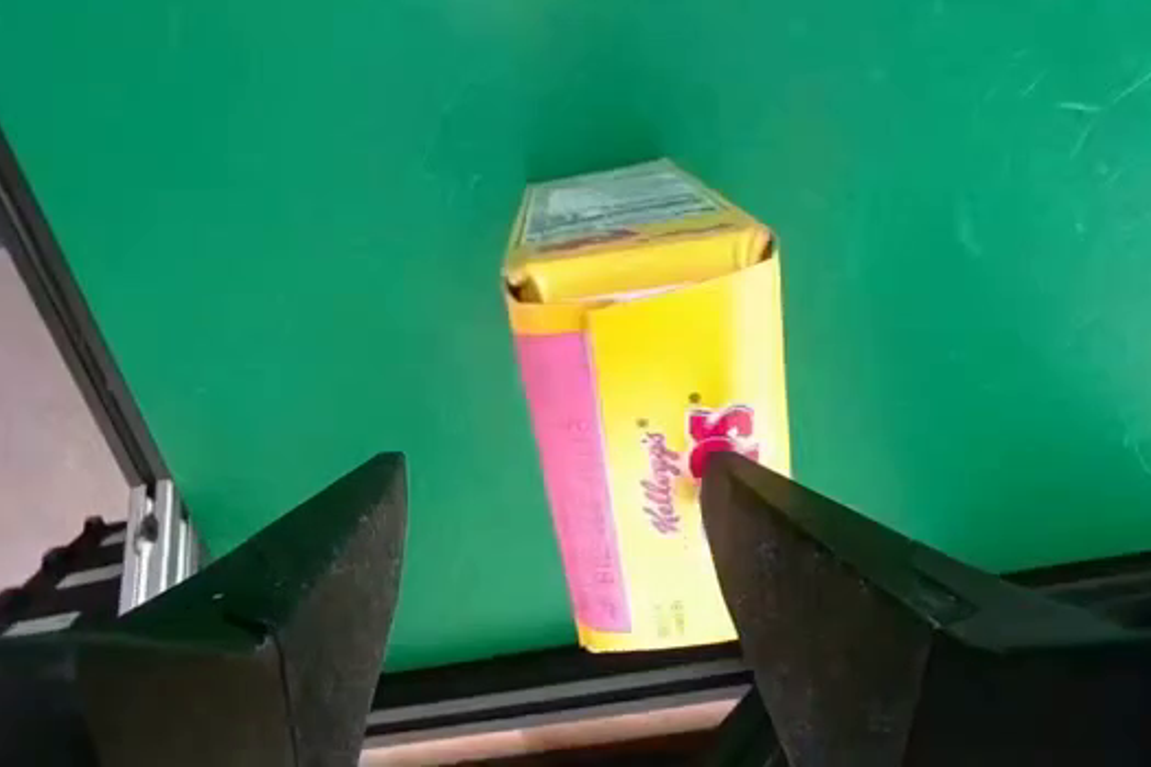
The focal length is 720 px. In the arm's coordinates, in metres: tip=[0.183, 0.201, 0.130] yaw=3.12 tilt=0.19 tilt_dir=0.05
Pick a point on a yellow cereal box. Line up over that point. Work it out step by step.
Yellow cereal box: at (652, 395)
Spot straight below the gripper: (578, 455)
Gap right in the image ~ 0.012 m
Gap up in the image ~ 0.012 m
Image right, in the arm's axes = (cos(yaw), sin(yaw)) = (cos(3.12), sin(3.12)) = (-1.000, 0.022)
Image up, in the arm's axes = (-sin(yaw), cos(yaw)) = (-0.022, -1.000)
Move = gap right * image right + gap up * image up = 0.012 * (-1.000, 0.022) + 0.012 * (-0.022, -1.000) = (-0.012, -0.012) m
Target = tip + move = (0.183, 0.201) + (-0.012, -0.012) = (0.171, 0.189) m
Length of the move = sqrt((-0.012)**2 + (-0.012)**2) = 0.017 m
Already lined up (within 0.02 m)? 0.017 < 0.02, so yes
